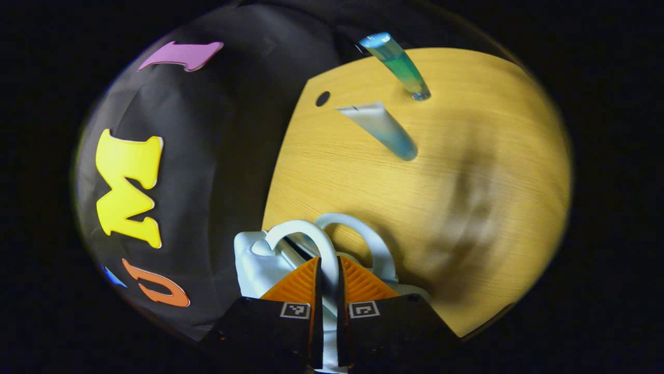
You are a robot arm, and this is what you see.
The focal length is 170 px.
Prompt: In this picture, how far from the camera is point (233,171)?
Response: About 35.3 cm.

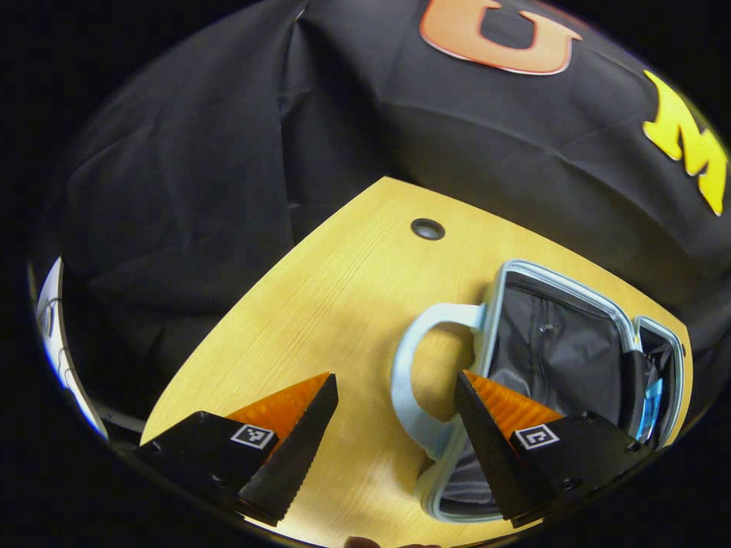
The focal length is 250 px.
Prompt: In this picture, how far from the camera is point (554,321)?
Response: About 19.8 cm.

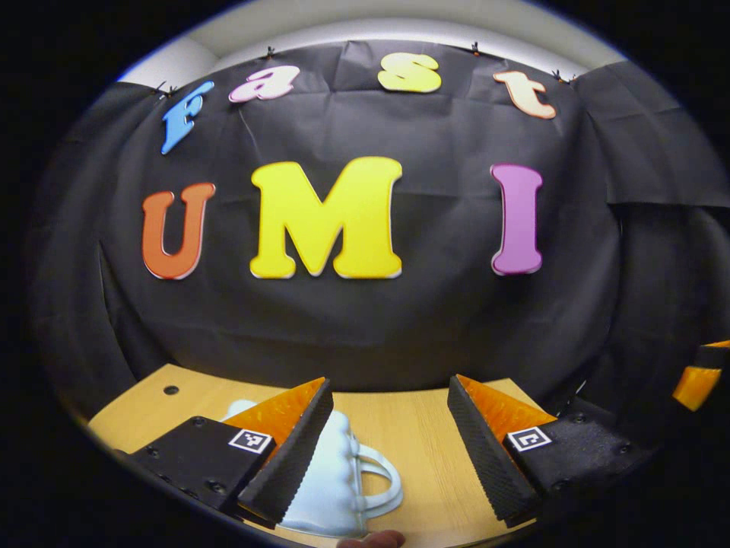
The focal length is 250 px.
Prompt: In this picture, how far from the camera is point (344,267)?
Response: About 51.1 cm.

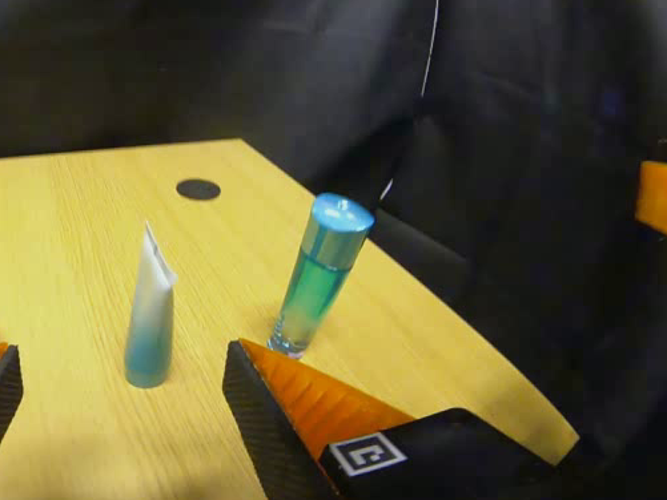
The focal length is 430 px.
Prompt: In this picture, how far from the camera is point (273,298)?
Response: About 35.6 cm.

